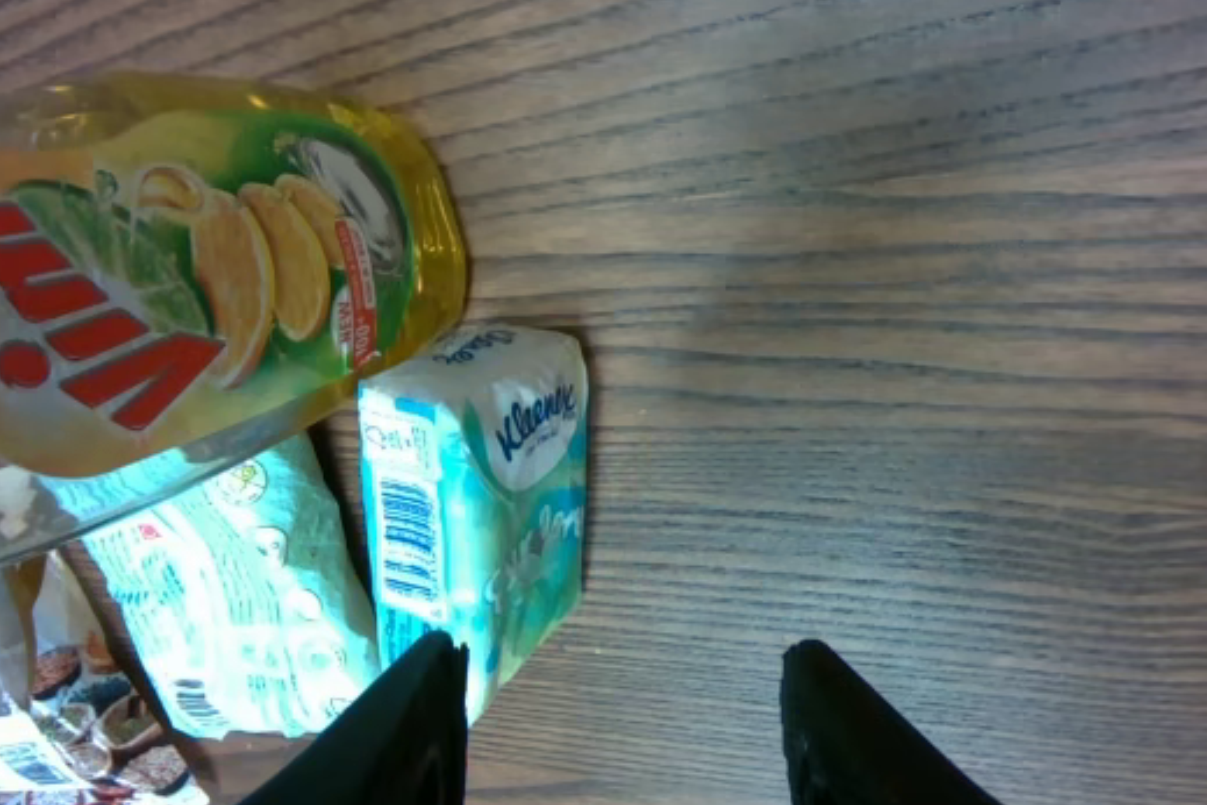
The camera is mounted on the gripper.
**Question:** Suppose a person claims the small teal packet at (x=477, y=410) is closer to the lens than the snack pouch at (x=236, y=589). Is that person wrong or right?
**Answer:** right

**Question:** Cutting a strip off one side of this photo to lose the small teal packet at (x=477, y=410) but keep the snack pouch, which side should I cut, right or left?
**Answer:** right

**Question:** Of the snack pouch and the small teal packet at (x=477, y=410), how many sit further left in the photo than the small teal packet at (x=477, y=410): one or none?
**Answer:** one

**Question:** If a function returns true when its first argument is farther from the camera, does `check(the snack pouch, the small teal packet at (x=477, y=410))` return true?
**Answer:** yes

